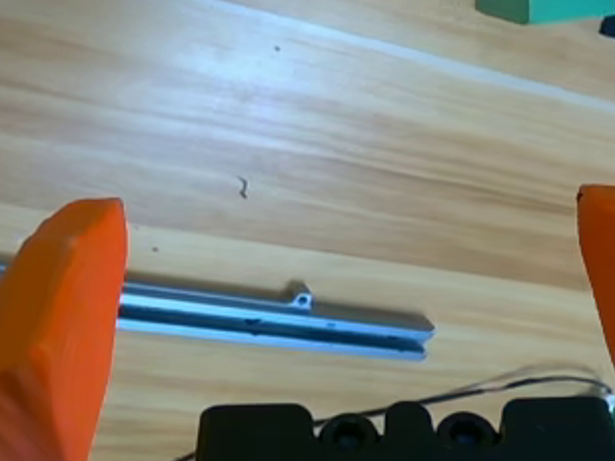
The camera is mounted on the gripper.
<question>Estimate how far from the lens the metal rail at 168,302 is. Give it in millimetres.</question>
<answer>That's 314 millimetres.</answer>
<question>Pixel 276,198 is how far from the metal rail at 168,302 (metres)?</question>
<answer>My estimate is 0.060 metres.</answer>
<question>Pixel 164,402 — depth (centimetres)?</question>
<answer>It's 34.2 centimetres away.</answer>
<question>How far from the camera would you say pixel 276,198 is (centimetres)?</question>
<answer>32.0 centimetres from the camera.</answer>
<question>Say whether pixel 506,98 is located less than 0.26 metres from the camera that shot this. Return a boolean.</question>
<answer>false</answer>
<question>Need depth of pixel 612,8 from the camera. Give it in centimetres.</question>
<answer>I'd estimate 28.4 centimetres.</answer>
